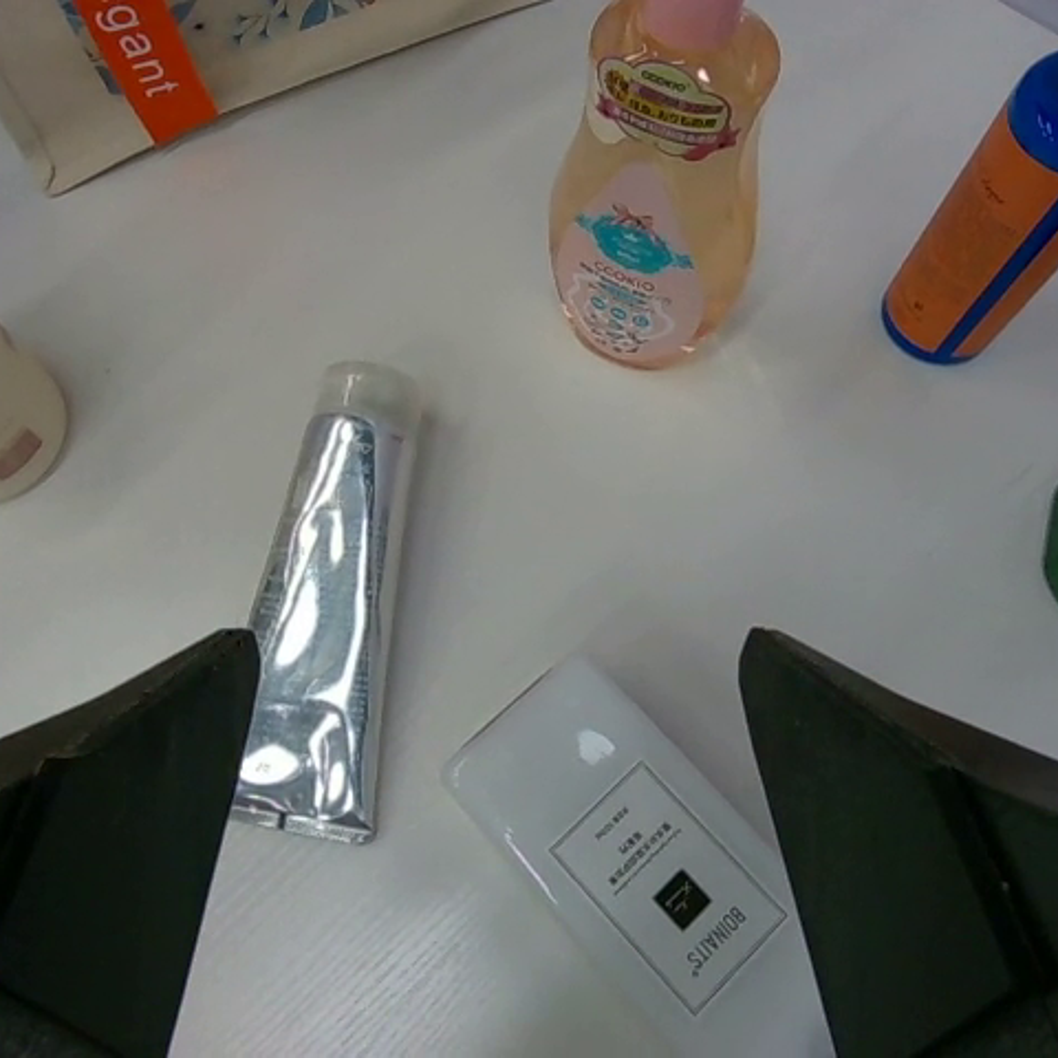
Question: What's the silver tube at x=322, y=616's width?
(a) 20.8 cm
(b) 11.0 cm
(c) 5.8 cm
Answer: (c)

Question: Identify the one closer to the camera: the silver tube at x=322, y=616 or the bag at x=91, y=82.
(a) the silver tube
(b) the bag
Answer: (a)

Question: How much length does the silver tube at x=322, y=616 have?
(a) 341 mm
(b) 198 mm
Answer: (b)

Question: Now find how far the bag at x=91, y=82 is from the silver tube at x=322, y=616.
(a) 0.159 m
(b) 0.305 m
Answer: (b)

